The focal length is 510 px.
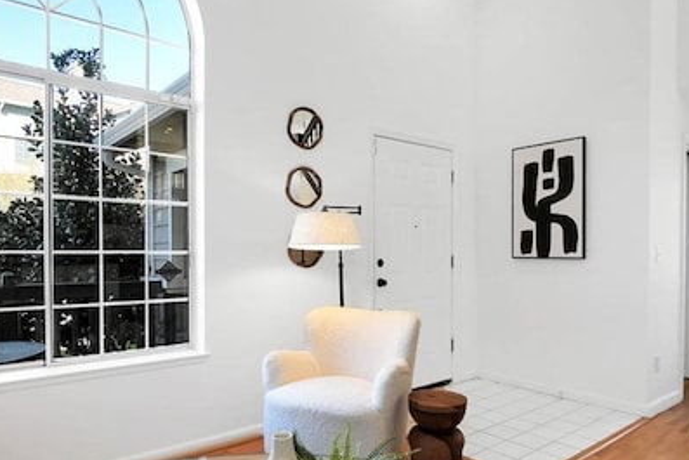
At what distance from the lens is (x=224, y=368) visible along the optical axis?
123 inches

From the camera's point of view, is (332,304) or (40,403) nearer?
(40,403)

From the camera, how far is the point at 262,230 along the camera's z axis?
3.29m

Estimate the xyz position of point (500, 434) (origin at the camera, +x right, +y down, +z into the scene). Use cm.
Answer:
(100, 131, 311)

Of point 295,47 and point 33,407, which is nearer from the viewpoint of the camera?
point 33,407

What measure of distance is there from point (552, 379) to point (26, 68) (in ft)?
13.2

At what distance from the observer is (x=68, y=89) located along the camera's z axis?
289cm

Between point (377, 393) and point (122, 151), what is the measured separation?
198 cm

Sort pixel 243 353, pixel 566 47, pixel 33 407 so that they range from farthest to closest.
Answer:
pixel 566 47 > pixel 243 353 > pixel 33 407

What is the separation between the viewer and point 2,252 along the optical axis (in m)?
2.66

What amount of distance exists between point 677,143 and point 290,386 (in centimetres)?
332

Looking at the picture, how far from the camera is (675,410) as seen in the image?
11.5 feet

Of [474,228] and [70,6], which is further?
[474,228]

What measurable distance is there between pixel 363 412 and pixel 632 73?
2.98 meters

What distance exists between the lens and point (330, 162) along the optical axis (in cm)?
362

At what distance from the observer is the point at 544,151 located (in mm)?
4020

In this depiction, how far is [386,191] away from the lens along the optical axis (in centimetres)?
393

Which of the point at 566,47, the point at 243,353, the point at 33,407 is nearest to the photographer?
the point at 33,407

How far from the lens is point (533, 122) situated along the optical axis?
4129mm

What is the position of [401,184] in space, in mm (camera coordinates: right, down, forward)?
(466, -353, 4040)

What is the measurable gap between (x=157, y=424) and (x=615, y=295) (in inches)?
124

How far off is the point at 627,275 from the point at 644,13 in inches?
71.7

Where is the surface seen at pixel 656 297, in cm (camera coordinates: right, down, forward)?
(224, 49, 347)
